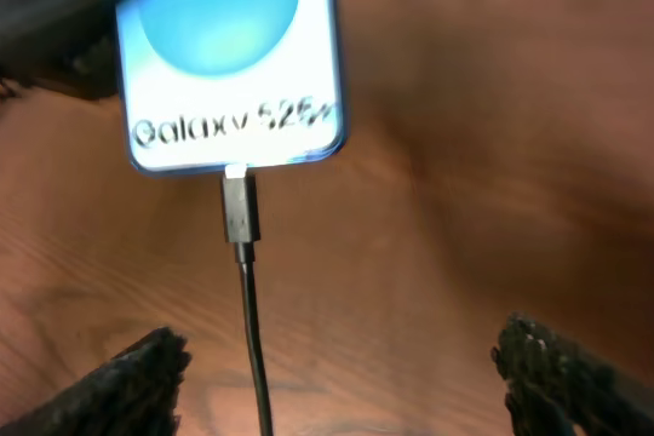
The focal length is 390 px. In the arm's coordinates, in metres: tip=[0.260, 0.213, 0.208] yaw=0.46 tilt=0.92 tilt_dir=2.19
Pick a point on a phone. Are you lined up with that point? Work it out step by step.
Phone: at (230, 76)
Where the gripper would land if lowered straight down: (389, 400)
Offset right in the image ~ -0.027 m
Offset up in the image ~ 0.079 m
Image right, in the arm's axes = (cos(yaw), sin(yaw)) = (cos(0.46), sin(0.46)) = (0.896, 0.444)
Image up, in the arm's axes = (-sin(yaw), cos(yaw)) = (-0.444, 0.896)
Move = offset right * image right + offset up * image up = -0.027 * (0.896, 0.444) + 0.079 * (-0.444, 0.896) = (-0.059, 0.059) m
Goal = tip + move = (0.260, 0.213) + (-0.059, 0.059) = (0.201, 0.272) m
Distance to move = sqrt((-0.059)**2 + 0.059**2) = 0.083 m
Lined up (within 0.02 m)? 0.083 >= 0.02, so no
